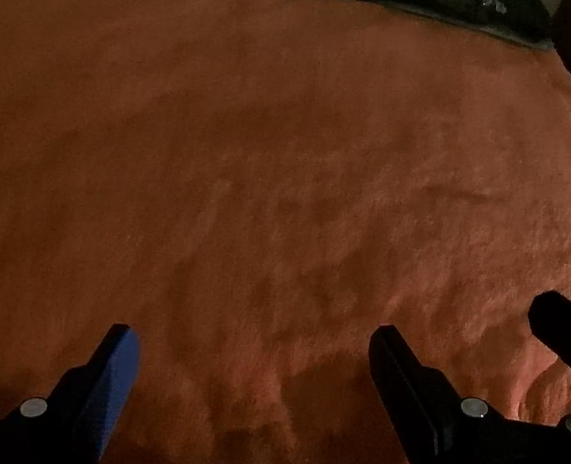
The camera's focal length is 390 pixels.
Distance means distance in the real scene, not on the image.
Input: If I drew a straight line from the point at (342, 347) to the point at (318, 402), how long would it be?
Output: 1.8 inches
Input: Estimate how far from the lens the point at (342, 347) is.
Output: 11.2 inches
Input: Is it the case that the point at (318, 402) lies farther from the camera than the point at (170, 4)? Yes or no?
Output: no
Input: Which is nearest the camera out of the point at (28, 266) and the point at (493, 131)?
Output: the point at (28, 266)
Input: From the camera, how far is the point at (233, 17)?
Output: 19.1 inches
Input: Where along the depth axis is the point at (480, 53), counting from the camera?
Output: 21.9 inches
